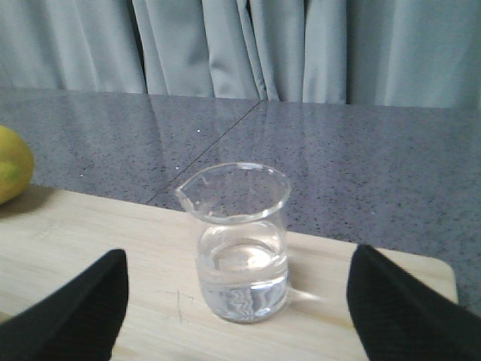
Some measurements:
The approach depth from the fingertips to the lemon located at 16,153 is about 15.4 cm.
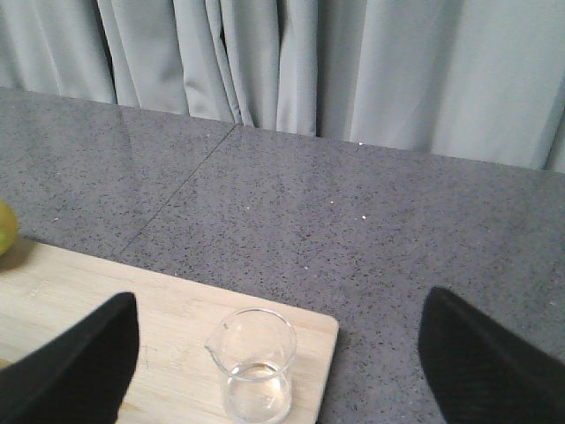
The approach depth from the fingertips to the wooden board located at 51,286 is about 21.5 cm.
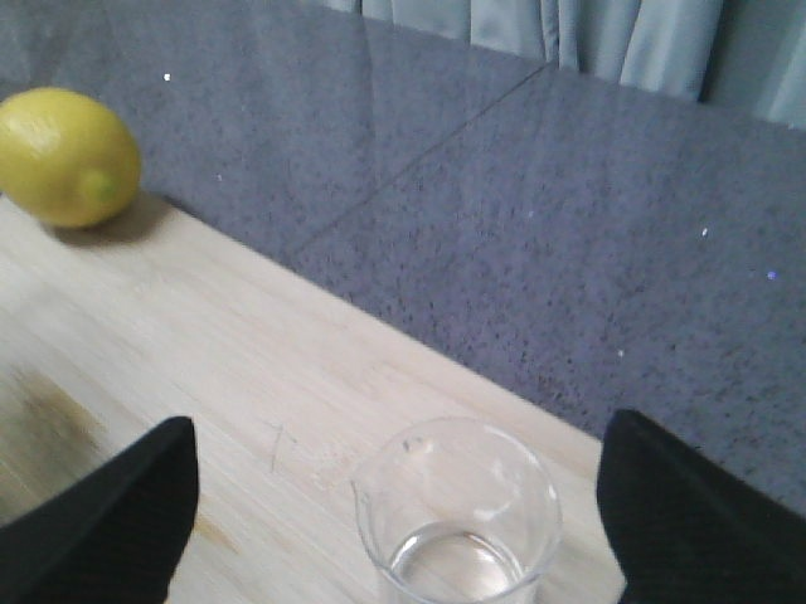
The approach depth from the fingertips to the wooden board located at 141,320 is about 16.3 cm.
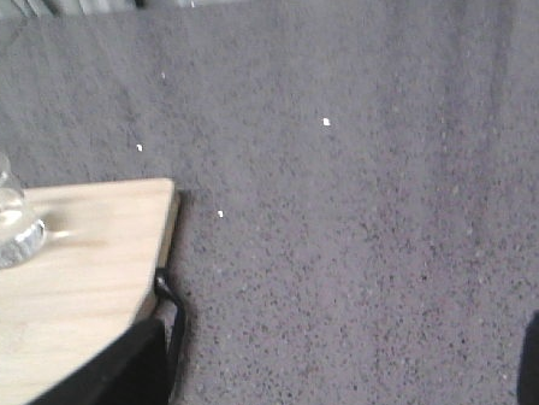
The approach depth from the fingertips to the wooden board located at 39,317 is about 20.3 cm.
